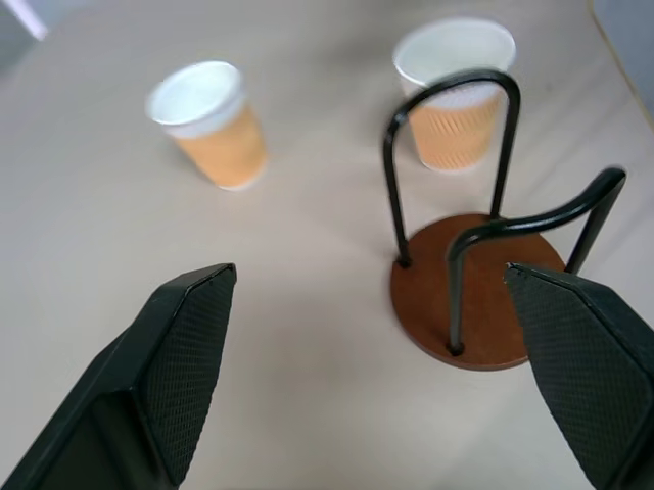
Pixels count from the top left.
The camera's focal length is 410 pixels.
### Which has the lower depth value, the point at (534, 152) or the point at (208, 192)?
point at (534, 152)

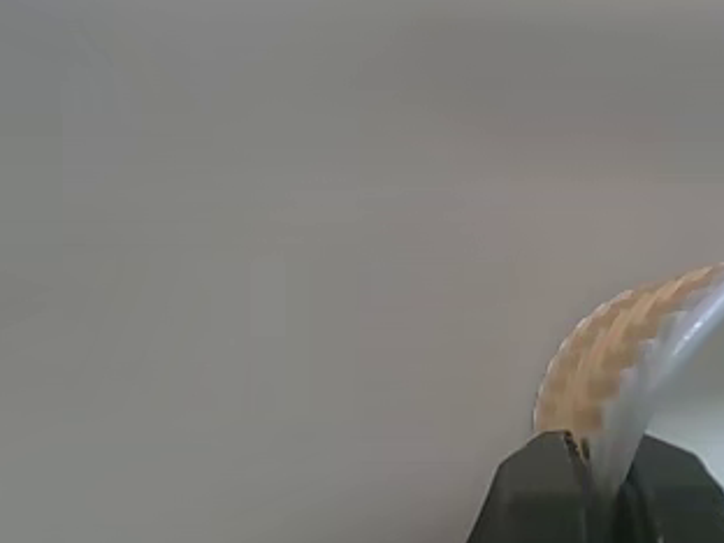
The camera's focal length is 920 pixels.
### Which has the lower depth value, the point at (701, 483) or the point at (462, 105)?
point at (701, 483)

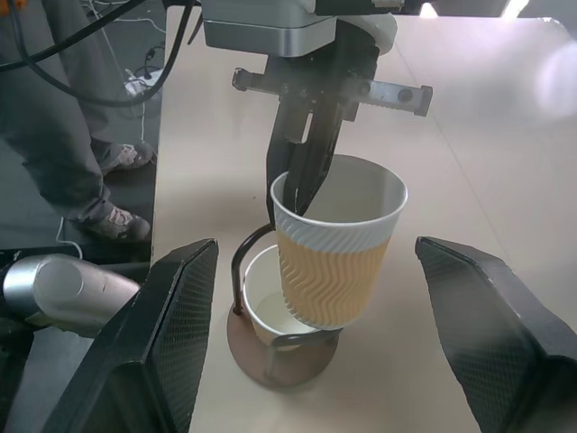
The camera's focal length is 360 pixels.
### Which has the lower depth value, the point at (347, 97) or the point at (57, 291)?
point at (347, 97)

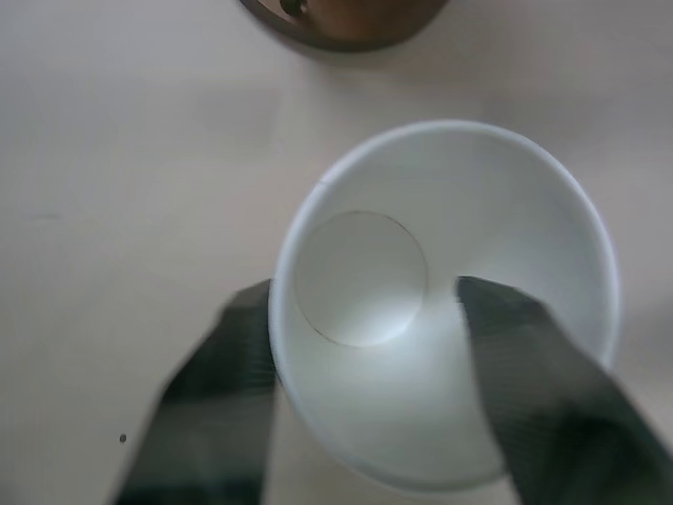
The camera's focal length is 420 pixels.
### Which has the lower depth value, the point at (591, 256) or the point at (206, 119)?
point at (591, 256)

